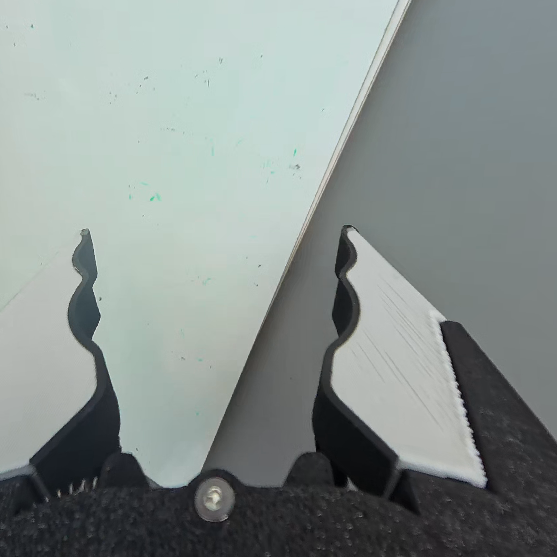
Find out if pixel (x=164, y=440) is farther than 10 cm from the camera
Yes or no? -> yes
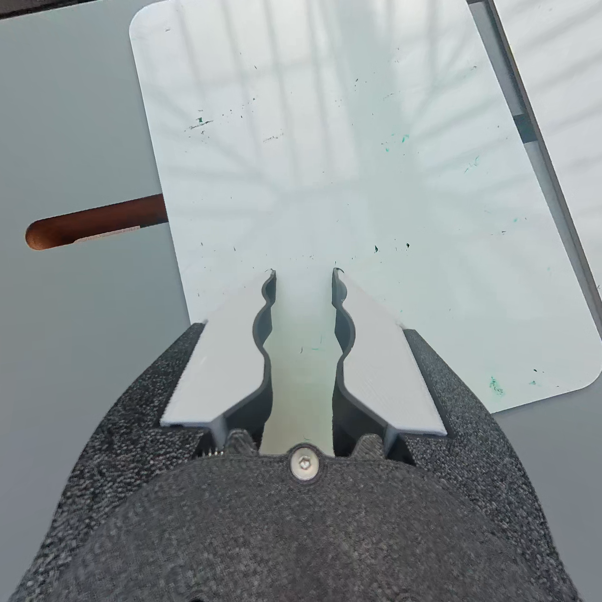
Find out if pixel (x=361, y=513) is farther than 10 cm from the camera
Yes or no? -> no
